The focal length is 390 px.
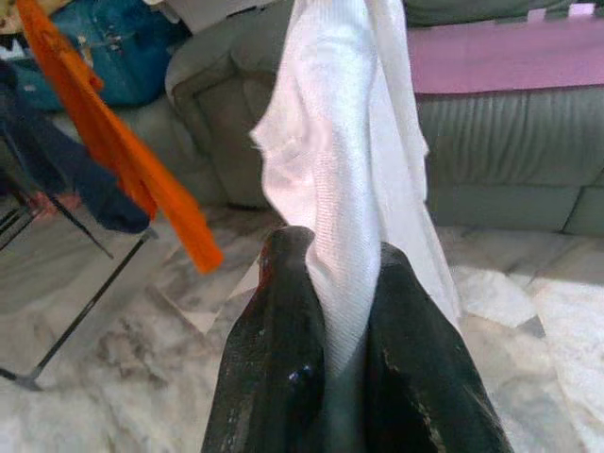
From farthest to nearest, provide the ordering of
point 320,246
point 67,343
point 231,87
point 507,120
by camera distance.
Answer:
point 67,343, point 231,87, point 507,120, point 320,246

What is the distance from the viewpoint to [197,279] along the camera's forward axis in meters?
1.098

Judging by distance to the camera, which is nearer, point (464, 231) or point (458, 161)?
point (458, 161)

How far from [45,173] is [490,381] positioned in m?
0.908

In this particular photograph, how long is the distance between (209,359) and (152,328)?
0.214 metres

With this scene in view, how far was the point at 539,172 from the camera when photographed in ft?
2.415

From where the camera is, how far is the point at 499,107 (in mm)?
701

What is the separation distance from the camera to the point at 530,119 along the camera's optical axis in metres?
0.687

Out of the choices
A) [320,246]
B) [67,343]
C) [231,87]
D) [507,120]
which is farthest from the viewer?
[67,343]

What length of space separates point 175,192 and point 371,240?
2.589 ft

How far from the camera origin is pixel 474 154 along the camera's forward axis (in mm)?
745

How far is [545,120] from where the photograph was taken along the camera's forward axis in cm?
67.9

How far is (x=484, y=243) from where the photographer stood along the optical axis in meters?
0.963

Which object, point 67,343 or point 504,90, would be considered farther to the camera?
point 67,343

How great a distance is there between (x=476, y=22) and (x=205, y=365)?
1.101 metres

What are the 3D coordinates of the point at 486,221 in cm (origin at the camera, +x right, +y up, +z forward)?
(44.1, 1.3, 91.7)

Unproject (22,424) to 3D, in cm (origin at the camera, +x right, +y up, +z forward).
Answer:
(-69.0, -48.2, 92.6)

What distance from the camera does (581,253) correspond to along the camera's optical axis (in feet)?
2.922

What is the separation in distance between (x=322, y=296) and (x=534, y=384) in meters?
0.868

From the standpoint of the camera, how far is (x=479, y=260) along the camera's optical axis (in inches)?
36.90

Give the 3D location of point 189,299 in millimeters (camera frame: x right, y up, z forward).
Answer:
(-321, -203, 1057)

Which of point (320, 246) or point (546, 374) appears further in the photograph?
point (546, 374)

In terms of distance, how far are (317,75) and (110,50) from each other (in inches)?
39.54
